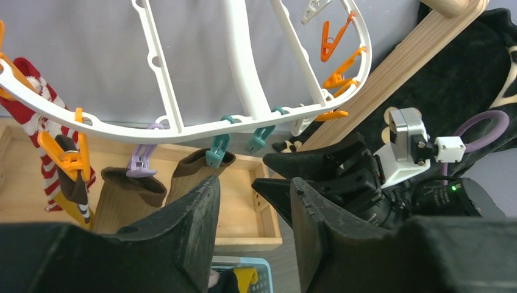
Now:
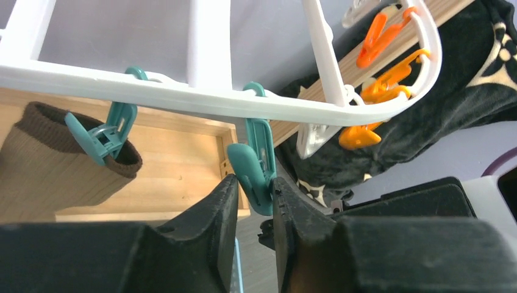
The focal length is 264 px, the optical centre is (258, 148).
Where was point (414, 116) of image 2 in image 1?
hidden
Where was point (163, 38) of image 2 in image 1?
[201, 88]
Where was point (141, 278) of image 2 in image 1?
on the gripper
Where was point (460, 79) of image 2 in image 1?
[481, 101]
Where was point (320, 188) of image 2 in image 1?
hidden
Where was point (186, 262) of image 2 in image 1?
on the gripper
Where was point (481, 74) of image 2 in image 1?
[503, 95]
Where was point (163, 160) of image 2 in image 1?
hidden
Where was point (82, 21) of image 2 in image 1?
[140, 80]
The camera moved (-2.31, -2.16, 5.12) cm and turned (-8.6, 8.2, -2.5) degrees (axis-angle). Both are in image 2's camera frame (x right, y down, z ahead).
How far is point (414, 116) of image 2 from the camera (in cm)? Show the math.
Match in image 1: hidden, so can't triangulate
Depth by eye ≈ 59.6 cm
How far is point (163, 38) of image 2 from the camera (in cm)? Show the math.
Match in image 1: (201, 88)
Lens distortion: small
Corrected for the turn = (201, 88) rotated by (8.6, -8.2, 2.5) degrees = (160, 37)
Shift in x = 160 - 163 = -3 px, too small to triangulate
Depth by eye ≈ 55.2 cm
